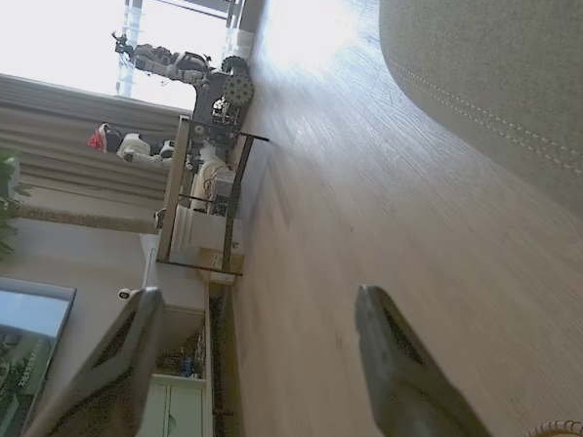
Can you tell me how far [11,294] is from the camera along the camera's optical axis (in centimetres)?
252.3

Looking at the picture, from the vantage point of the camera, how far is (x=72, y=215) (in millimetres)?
2956

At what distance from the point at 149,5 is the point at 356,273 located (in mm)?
3131

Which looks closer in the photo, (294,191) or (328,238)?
(328,238)

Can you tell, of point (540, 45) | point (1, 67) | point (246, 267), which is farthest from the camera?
point (1, 67)

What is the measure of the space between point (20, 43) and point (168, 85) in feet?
3.725

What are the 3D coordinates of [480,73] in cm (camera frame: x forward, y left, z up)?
(35.2, -13.2, 10.2)

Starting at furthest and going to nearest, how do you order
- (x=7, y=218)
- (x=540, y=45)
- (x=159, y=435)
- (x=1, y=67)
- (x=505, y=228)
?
(x=1, y=67), (x=7, y=218), (x=159, y=435), (x=505, y=228), (x=540, y=45)

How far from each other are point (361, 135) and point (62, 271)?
2.230 metres

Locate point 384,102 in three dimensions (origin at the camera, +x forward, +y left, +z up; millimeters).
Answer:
(1195, -221, 279)

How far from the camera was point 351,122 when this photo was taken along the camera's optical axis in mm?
1391

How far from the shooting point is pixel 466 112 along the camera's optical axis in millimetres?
377

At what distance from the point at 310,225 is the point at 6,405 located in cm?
154.4

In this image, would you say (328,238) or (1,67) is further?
(1,67)

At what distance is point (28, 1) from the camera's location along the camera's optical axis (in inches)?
133.73

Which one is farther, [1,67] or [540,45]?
[1,67]

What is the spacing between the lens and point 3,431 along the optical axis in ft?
6.172

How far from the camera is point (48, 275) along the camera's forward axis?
2770mm

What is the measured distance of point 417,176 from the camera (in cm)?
98.5

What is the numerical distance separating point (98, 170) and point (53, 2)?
1.255 meters

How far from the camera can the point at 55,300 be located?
2.538m

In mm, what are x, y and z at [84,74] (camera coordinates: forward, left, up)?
(3587, 1574, 1095)

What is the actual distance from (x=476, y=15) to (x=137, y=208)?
3.268m
